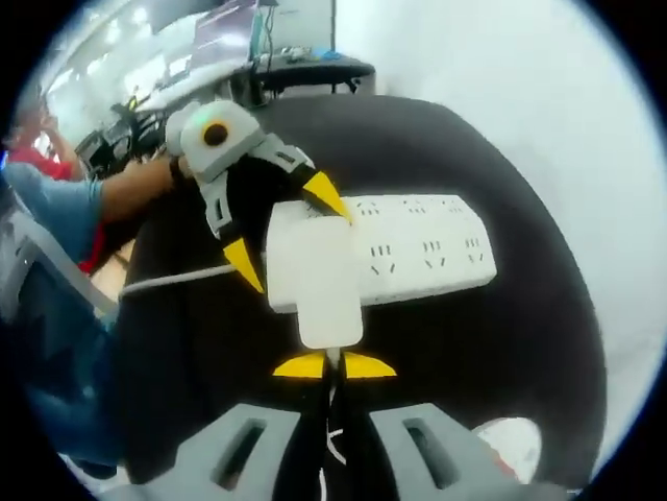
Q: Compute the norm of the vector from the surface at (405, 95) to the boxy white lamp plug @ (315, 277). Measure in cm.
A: Approximately 94.9 centimetres.
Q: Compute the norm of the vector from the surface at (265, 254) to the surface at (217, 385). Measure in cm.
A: Approximately 12.3 centimetres.
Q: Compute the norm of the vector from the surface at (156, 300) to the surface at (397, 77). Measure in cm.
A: Approximately 109.8 centimetres.
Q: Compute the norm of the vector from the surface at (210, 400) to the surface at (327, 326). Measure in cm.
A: Approximately 12.9 centimetres.
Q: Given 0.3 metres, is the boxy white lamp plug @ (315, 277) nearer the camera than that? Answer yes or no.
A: yes
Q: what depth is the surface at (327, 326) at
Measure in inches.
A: Approximately 4.2 inches.
